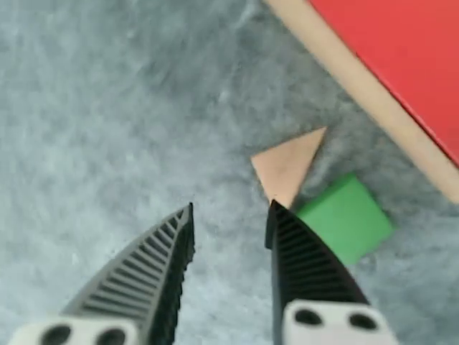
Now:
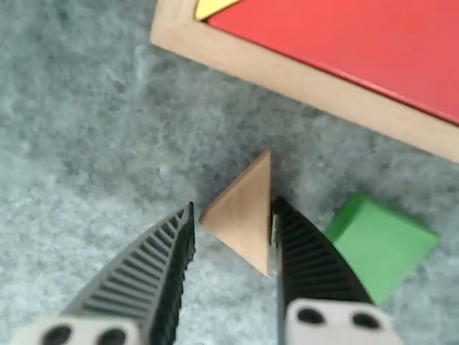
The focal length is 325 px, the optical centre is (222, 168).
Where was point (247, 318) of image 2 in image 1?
[225, 248]
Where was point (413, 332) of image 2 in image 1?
hidden
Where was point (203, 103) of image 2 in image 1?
[273, 58]
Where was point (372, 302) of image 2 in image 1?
on the gripper
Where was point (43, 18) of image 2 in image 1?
out of view
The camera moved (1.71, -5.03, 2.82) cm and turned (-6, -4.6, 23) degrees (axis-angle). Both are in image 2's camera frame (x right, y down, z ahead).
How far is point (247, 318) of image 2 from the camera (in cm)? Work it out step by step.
Match in image 1: (225, 248)
Lens distortion: small
With the camera's turn undone = (225, 248) rotated by (6, 4.6, -23) degrees = (274, 201)
Disparity in y = 201 − 318 = -117 px
Pixels from centre = 201 − 168 = 33 px
Depth = (focal length × move down − pixels from centre × move ahead) / disparity = (325 × (-5.03) − 33 × 2.82) / (-117) = (-1634.75 − 93.06) / (-117) = -1727.81 / (-117) = 14.8 cm
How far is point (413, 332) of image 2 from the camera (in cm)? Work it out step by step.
Match in image 1: hidden, so can't triangulate
Estimated depth ≈ 15.0 cm
